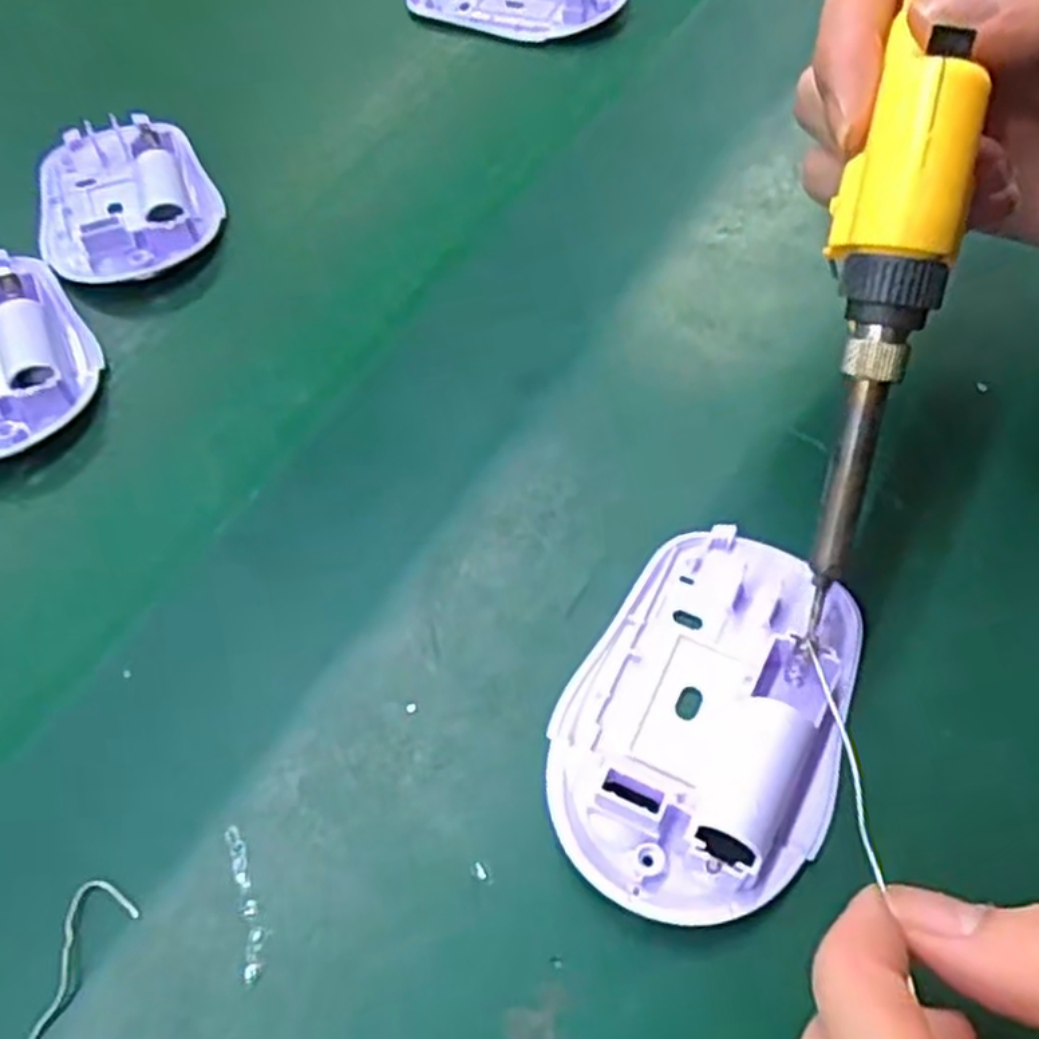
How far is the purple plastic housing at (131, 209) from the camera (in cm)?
33.0
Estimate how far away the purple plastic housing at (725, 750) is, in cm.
21.7
